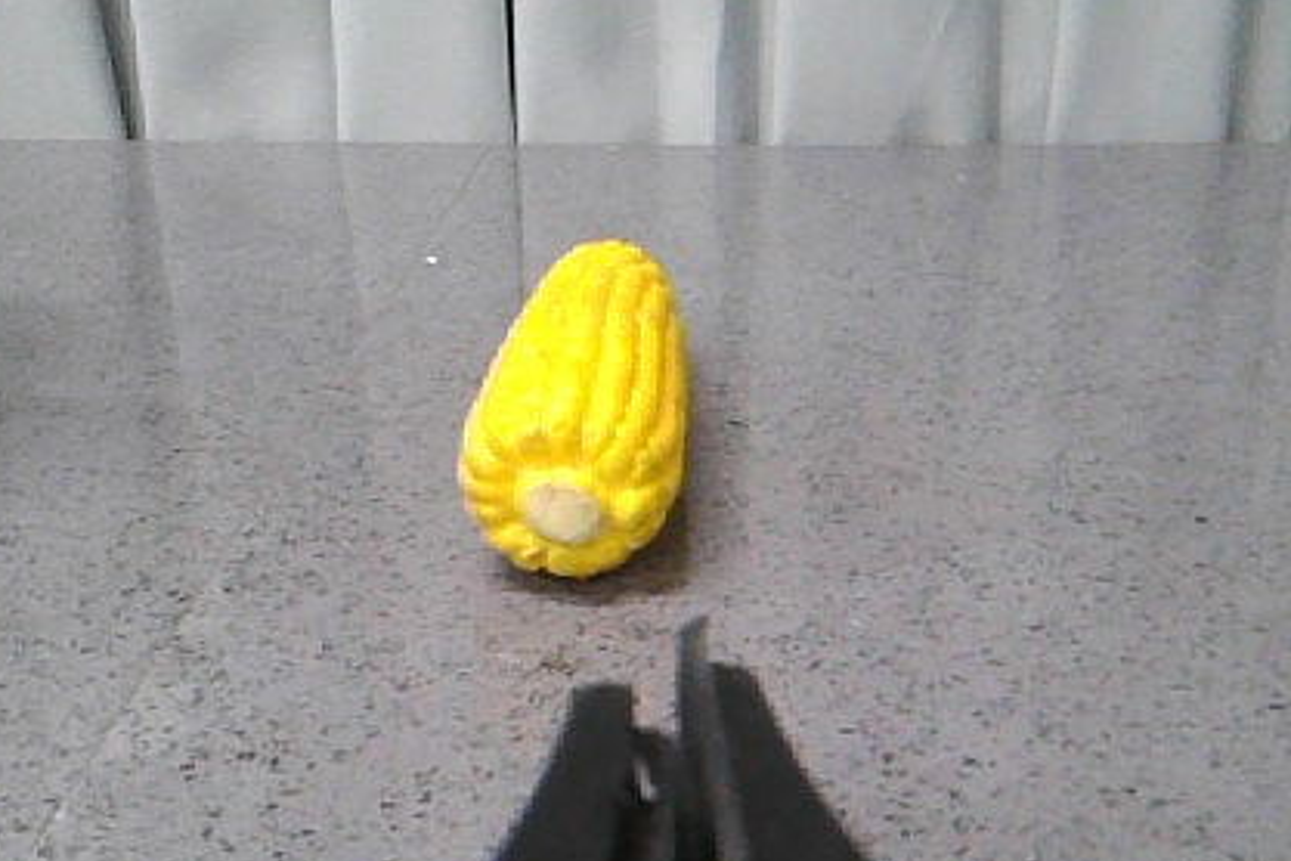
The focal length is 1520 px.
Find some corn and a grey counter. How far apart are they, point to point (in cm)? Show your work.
Corn: at (571, 413), depth ≈ 33.6 cm
Grey counter: at (1150, 599), depth ≈ 34.4 cm
Gap in the image plane ≈ 13.7 cm
Depth gap = 34.4 − 33.6 = 0.8 cm
Straight-line distance = √(gap in the image plane² + depth gap²) = √(13.7² + 0.8²) = 13.7 cm
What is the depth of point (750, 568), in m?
0.359
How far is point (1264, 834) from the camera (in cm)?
26.8
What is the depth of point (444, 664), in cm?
32.2
